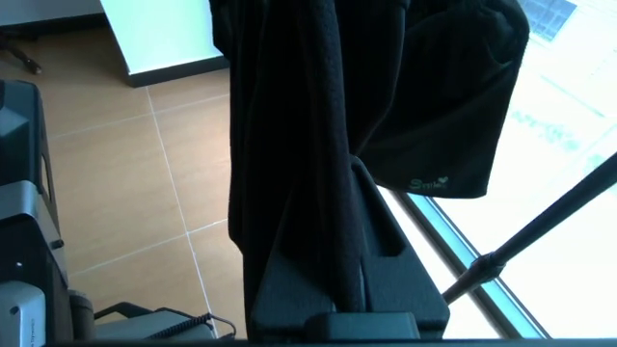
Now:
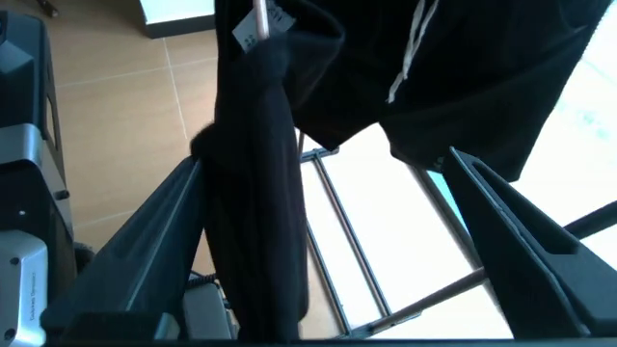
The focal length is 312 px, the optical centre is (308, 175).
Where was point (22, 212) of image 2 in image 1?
[19, 264]
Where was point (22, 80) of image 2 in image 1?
[18, 141]
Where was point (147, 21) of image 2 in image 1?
[130, 72]
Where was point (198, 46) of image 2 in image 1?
[180, 92]
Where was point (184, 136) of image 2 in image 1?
[170, 179]
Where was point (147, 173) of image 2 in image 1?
[134, 218]
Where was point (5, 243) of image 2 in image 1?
[4, 293]
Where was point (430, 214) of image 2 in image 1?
[416, 235]
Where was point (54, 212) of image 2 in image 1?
[50, 261]
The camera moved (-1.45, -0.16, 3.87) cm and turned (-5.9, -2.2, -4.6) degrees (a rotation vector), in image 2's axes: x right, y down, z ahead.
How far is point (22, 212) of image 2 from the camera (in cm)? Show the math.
In image 1: (19, 264)
Lens distortion: too large to triangulate
Depth by eye ≈ 30.2 cm
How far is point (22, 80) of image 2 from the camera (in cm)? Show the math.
In image 1: (18, 141)
Lens distortion: too large to triangulate
Depth by eye ≈ 35.8 cm
